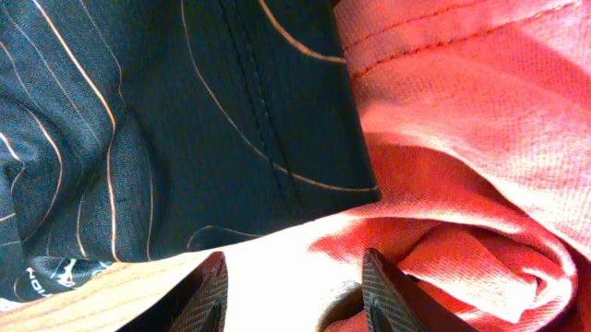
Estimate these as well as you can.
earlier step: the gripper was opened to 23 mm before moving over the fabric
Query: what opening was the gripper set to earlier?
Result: the gripper was opened to 23 mm.
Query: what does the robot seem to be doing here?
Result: handling or sorting clothes
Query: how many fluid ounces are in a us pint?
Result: there are 16 us fluid ounces in a us pint.
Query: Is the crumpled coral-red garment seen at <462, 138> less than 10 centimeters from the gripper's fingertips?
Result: yes
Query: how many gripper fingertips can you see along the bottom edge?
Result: two
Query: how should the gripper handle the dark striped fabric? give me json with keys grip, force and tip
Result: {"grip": "pinch a loose edge or fold", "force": "gentle but firm", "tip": "lift slowly so it doesn't drag other fabric along"}
